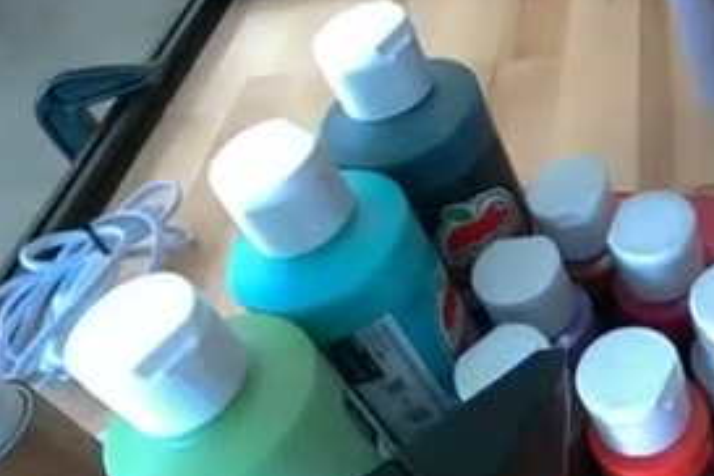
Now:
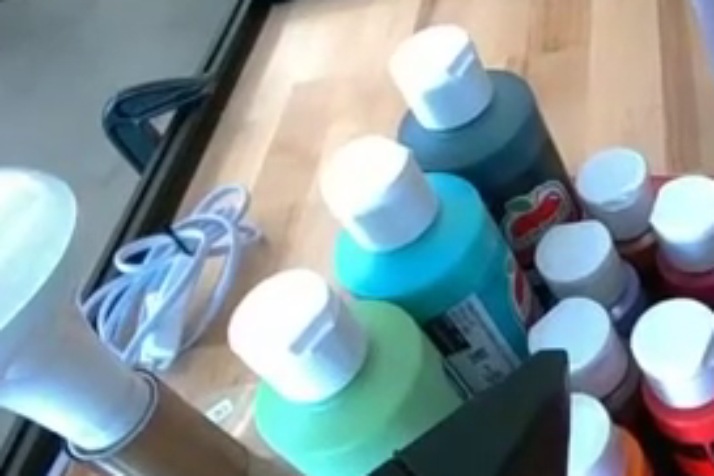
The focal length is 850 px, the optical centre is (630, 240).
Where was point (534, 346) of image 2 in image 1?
[462, 375]
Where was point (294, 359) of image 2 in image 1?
[141, 384]
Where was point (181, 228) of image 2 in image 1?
[101, 225]
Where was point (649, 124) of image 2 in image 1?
[621, 141]
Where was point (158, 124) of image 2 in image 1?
[95, 112]
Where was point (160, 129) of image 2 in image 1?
[97, 118]
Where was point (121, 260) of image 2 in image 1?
[29, 255]
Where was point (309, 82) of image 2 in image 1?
[264, 78]
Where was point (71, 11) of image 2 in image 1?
[52, 4]
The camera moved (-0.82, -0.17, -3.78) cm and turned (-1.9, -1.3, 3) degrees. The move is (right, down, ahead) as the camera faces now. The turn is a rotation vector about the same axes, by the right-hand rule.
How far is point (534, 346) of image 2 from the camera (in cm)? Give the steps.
In image 1: (462, 375)
Lens distortion: small
Corrected for the turn = (462, 375) rotated by (1.9, 1.3, -3) degrees = (489, 354)
Shift in x = 489 - 534 = -45 px
Pixels from centre = 489 - 630 = -141 px
Depth = (focal length × move right - pixels from centre × move ahead) / shift = (850 × (-0.82) - (-141) × (-3.78)) / (-45) = (-697 - 532.98) / (-45) = -1229.98 / (-45) = 27.3 cm
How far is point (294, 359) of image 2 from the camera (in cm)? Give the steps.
In image 1: (141, 384)
Lens distortion: small
Corrected for the turn = (141, 384) rotated by (1.9, 1.3, -3) degrees = (176, 378)
Shift in x = 176 - 294 = -118 px
Pixels from centre = 176 - 630 = -454 px
Depth = (focal length × move right - pixels from centre × move ahead) / shift = (850 × (-0.82) - (-454) × (-3.78)) / (-118) = (-697 - 1716.12) / (-118) = -2413.12 / (-118) = 20.5 cm
